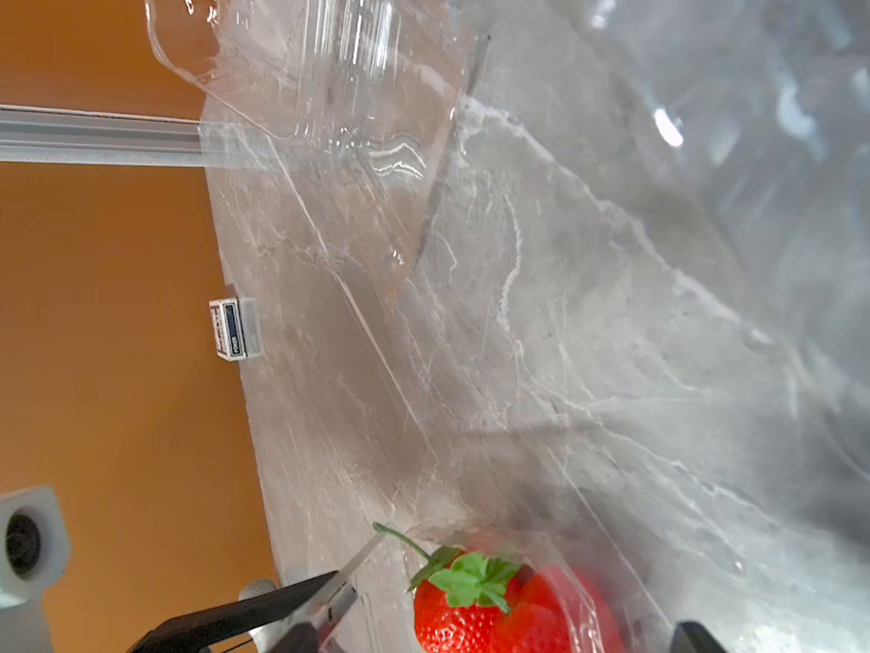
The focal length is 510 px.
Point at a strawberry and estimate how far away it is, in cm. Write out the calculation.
Location: (467, 587)
Edge pixels: (421, 644), (450, 546)
Apparent size = √((450 - 421)² + (644 - 546)²) = 102 px
True size ≈ 3.4 cm
Depth = focal length · true size / apparent size = 510 · 3.4 / 102 = 17.0 cm
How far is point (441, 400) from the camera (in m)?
0.225
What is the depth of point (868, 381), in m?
0.091
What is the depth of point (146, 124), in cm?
63.1
